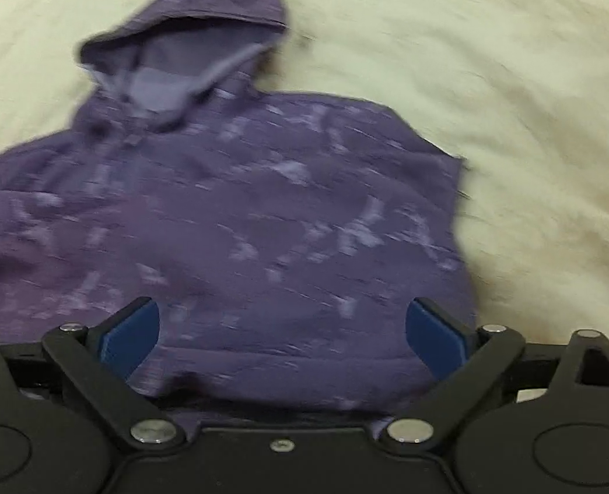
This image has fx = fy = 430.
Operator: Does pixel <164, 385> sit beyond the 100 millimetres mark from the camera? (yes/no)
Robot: Yes.
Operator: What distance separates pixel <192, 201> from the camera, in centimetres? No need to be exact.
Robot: 27 centimetres.
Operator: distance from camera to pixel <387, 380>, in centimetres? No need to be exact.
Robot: 19 centimetres.
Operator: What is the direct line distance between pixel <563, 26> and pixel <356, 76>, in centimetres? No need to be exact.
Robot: 19 centimetres.
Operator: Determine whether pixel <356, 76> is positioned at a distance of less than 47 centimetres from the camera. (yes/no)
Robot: Yes.
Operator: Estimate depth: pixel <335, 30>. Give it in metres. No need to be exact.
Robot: 0.36 metres.
